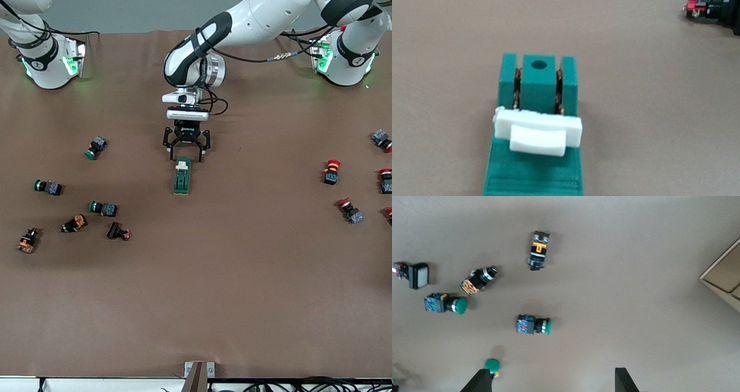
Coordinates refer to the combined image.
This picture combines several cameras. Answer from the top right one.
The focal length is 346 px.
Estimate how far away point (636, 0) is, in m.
0.374
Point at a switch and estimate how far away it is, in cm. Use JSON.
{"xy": [535, 178], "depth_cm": 15.3}
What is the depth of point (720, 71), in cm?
27.8
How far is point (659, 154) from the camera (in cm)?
20.8
